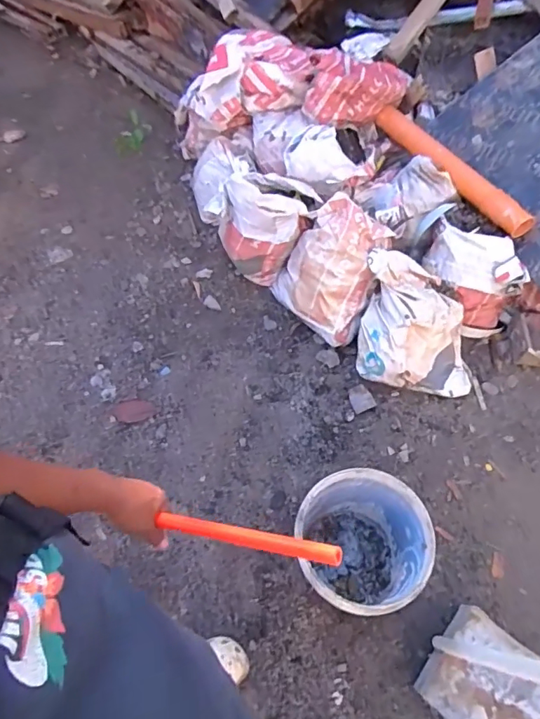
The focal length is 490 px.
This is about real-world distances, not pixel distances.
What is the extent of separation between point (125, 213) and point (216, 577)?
1474 millimetres

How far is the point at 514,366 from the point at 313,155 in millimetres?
992

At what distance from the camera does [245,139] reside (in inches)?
71.77

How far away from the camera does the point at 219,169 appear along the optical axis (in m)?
1.841

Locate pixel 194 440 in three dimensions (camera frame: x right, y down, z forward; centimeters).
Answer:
(-24.0, 25.8, 156.3)

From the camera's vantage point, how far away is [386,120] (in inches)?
70.83

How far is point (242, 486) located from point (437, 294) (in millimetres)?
876

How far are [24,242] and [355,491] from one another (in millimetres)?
1629

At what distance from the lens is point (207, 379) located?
1.676 metres

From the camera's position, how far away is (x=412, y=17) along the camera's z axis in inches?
75.51

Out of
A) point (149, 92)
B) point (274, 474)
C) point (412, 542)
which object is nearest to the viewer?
point (412, 542)

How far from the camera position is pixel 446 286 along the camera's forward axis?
1.620m

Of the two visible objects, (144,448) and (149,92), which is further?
(149,92)

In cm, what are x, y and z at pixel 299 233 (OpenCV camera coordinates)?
(10.4, -44.2, 171.3)

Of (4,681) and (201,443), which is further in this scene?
(201,443)

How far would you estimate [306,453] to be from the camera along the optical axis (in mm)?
1498

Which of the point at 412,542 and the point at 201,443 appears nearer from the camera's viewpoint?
the point at 412,542

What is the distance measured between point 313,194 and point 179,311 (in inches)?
25.32

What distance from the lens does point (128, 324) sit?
70.48 inches

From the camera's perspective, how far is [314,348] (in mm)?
1727

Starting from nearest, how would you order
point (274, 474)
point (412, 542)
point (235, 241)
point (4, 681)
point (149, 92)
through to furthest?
point (4, 681) → point (412, 542) → point (274, 474) → point (235, 241) → point (149, 92)

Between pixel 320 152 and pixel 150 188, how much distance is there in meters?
0.855

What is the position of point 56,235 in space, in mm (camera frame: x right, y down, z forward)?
(-876, -508, 2013)
